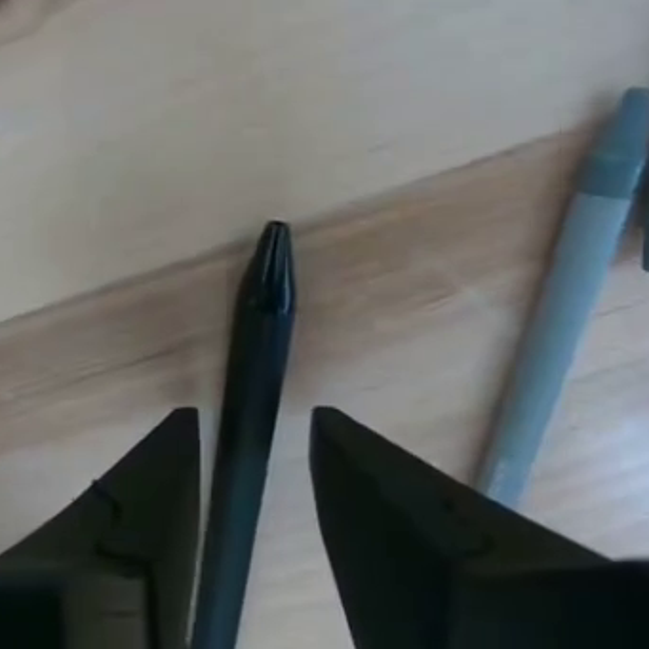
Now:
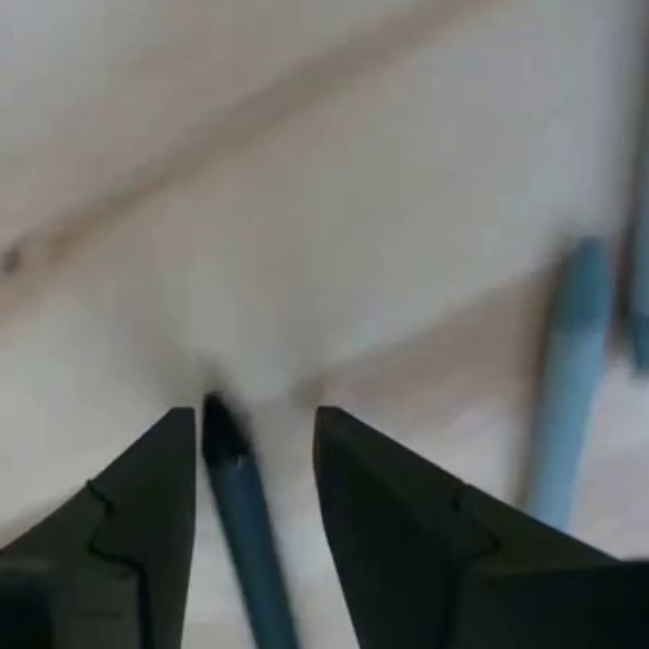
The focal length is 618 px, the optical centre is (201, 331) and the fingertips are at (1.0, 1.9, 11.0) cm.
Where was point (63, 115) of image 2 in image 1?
out of view
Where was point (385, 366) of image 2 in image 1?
[388, 218]
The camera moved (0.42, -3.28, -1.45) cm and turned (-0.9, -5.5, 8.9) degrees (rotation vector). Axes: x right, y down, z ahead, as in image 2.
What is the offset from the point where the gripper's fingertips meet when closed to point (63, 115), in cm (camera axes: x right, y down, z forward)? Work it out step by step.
In image 1: out of view, so can't triangulate
Estimated depth ≈ 9.2 cm
Right of the camera = (x − centre x) × depth ÷ focal length = (63 − 201) × 9.2 ÷ 618 = -2.1 cm
Down from the camera = (y − centre y) × depth ÷ focal length = (115 − 331) × 9.2 ÷ 618 = -3.2 cm
From the fingertips = (right, down, depth) − fingertips = (-2.1, -3.2, 9.2) − (1.0, 1.9, 11.0) = (-3.1, -5.1, -1.8) cm
Would the fingertips close on that exact spot? no
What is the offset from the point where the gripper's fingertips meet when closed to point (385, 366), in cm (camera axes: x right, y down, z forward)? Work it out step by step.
In image 1: (388, 218)
Lens distortion: small
With the camera's turn undone = (388, 218) rotated by (0.9, 5.5, -8.9) degrees = (434, 171)
Parallax in y = 171 − 366 = -195 px
Pixels from centre = 171 − 331 = -160 px
Depth = (focal length × move down − pixels from centre × move ahead) ÷ parallax = (618 × (-3.28) − (-160) × (-1.45)) ÷ (-195) = (-2027.04 − 232) ÷ (-195) = -2259.04 ÷ (-195) = 11.6 cm
Right of the camera = (x − centre x) × depth ÷ focal length = (385 − 201) × 11.6 ÷ 618 = 3.5 cm
Down from the camera = (y − centre y) × depth ÷ focal length = (366 − 331) × 11.6 ÷ 618 = 0.7 cm
From the fingertips = (right, down, depth) − fingertips = (3.5, 0.7, 11.6) − (1.0, 1.9, 11.0) = (2.5, -1.2, 0.6) cm
Would the fingertips close on that exact spot? maybe
